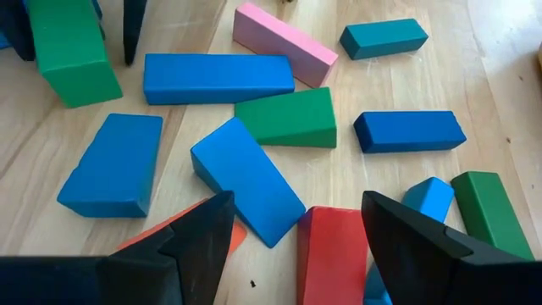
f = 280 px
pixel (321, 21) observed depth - 23.1 centimeters
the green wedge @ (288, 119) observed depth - 16.1 centimeters
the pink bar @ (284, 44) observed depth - 18.0 centimeters
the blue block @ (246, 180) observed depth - 13.7 centimeters
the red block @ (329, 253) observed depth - 12.5 centimeters
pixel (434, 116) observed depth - 18.5 centimeters
